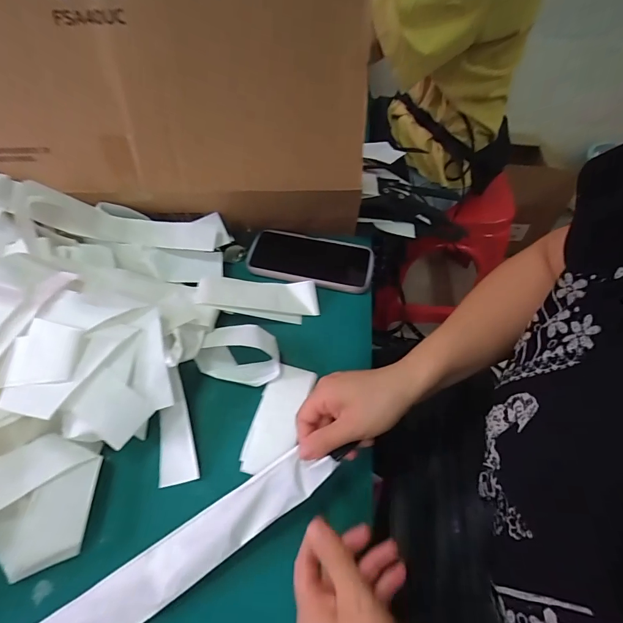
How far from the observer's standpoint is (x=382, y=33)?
545 millimetres

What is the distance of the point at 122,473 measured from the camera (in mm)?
369

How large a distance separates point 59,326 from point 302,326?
257 millimetres

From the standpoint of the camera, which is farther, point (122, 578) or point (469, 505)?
point (469, 505)

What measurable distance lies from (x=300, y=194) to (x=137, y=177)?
208 mm

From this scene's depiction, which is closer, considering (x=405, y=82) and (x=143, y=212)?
(x=143, y=212)

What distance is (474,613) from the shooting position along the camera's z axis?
36.6 centimetres

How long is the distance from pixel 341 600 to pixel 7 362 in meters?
0.35

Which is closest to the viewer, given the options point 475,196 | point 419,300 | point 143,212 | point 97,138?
point 97,138

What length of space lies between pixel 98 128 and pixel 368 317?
406 mm

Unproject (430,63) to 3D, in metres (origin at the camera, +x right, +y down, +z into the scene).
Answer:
(0.194, -0.407, 0.590)

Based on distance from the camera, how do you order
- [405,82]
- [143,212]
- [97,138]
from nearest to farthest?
[97,138] → [143,212] → [405,82]

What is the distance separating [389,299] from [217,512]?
959 mm

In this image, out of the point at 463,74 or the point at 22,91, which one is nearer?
the point at 22,91

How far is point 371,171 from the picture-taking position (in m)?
0.64

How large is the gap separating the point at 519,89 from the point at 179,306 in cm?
166.8

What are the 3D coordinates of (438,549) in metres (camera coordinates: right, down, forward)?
(0.133, 0.248, 0.406)

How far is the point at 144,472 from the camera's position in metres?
0.37

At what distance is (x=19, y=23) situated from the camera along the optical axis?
36.6 centimetres

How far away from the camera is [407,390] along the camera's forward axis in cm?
32.1

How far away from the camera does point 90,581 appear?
321 mm

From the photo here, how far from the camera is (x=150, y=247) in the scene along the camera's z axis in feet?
1.53

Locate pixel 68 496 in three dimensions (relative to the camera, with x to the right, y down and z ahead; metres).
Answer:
(-0.215, 0.162, 0.335)
